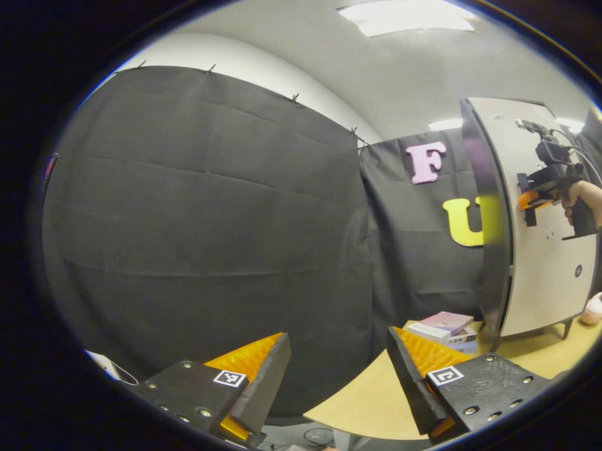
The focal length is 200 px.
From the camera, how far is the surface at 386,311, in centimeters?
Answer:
104.5 centimeters
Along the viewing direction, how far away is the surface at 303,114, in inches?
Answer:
42.2 inches
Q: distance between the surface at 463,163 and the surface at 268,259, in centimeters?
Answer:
131.2 centimeters
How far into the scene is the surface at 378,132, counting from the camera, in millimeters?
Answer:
2835 millimeters
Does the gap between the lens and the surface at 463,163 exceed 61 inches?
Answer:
No
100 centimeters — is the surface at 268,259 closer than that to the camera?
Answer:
Yes
